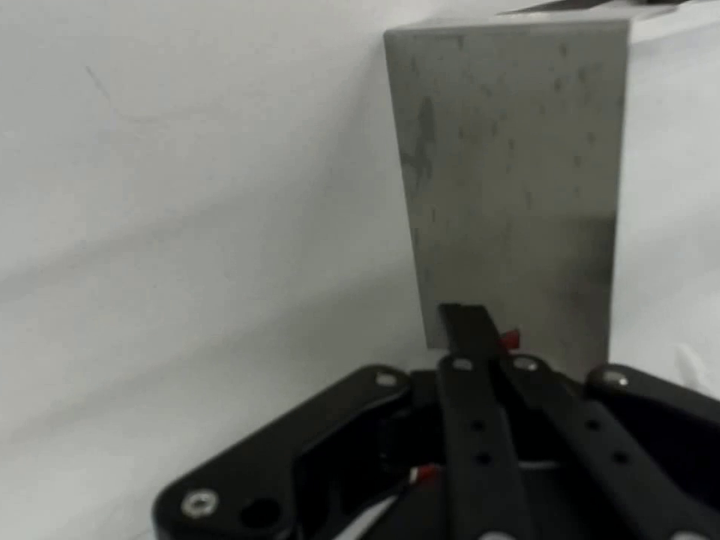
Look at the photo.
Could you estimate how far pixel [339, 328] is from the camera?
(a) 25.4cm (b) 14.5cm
a
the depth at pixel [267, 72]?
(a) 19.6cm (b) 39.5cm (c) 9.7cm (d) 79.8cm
a
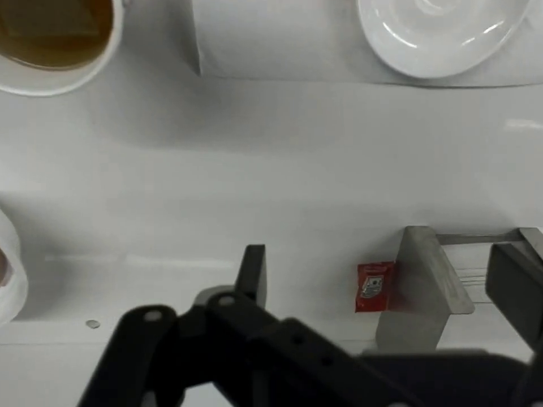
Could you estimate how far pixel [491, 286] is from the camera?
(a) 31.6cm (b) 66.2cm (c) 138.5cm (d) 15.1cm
d
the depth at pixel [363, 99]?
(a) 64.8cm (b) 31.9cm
b
